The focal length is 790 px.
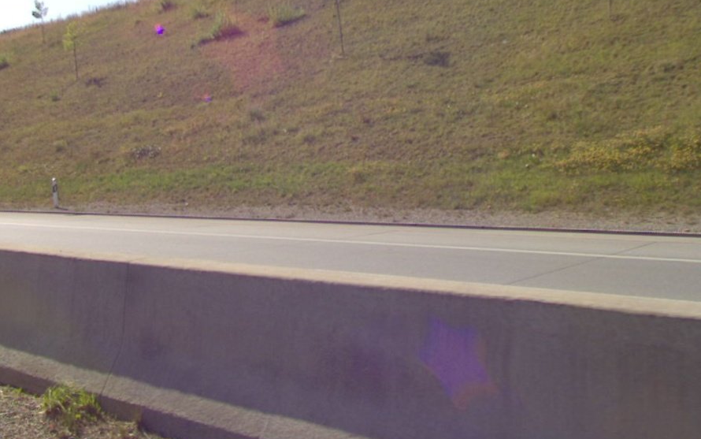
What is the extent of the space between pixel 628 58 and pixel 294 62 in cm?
1608

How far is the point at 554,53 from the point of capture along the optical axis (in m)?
26.8

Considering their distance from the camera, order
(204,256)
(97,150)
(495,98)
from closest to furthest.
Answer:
(204,256) → (495,98) → (97,150)

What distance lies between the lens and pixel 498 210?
61.3 ft

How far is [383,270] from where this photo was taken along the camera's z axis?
10.1m

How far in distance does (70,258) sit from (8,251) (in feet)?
6.98

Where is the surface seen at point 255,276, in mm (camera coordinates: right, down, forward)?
(-1189, 684, 9718)

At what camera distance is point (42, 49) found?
67.9m

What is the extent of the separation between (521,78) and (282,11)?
73.0 ft

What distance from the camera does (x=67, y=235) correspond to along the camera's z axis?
55.1 ft

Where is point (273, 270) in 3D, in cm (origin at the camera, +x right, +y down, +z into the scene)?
(-100, 64, 1010)

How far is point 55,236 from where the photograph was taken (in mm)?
16314

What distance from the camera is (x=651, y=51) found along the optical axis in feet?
80.6

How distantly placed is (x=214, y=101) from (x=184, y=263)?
81.1ft

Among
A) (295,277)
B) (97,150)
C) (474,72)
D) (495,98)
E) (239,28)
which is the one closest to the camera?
(295,277)

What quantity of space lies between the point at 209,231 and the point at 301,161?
26.6 feet

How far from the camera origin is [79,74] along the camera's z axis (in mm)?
51288

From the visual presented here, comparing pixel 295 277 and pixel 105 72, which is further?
pixel 105 72

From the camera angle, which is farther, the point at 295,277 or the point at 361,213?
the point at 361,213

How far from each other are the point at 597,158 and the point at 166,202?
13155 millimetres

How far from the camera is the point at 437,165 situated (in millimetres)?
22122

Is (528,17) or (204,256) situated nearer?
(204,256)

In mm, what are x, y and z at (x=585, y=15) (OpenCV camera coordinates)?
(8421, -7218, 29361)
